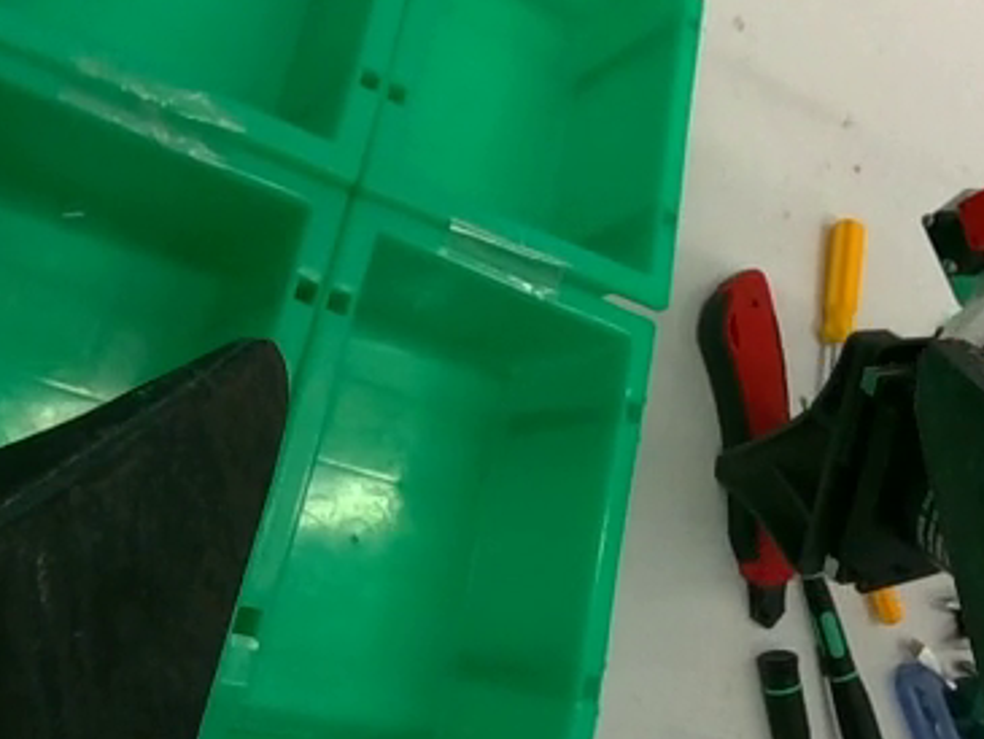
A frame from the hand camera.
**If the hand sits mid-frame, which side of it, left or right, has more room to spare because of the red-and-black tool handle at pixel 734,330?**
left

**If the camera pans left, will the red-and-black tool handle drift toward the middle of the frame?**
no

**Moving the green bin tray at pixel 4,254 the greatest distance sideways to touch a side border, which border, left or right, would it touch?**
right

